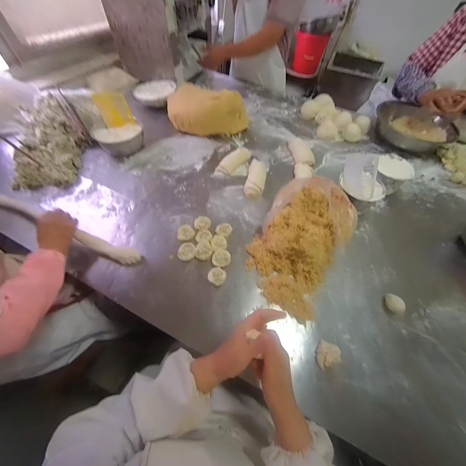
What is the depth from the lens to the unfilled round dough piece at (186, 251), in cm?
58.6
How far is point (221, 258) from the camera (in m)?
0.571
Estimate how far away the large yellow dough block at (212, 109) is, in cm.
88.4
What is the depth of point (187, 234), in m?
0.610
